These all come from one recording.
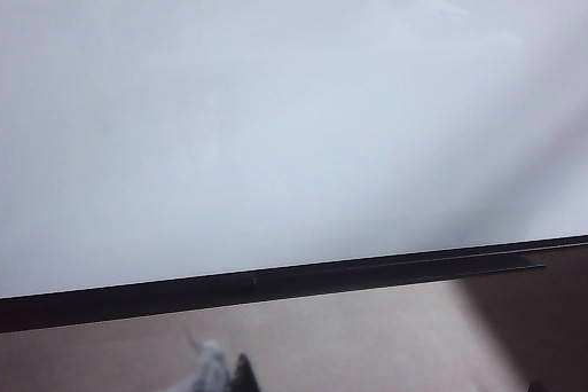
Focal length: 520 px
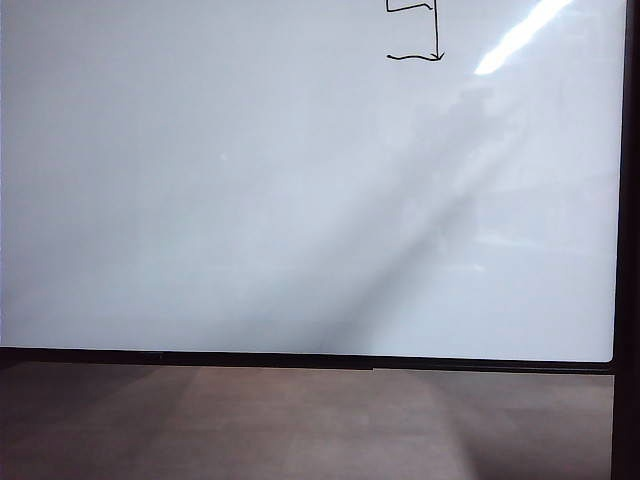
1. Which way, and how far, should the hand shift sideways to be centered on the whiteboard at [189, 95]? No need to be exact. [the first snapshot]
Left by 59 millimeters
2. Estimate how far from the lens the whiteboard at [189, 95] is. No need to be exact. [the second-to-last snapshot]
387 millimeters
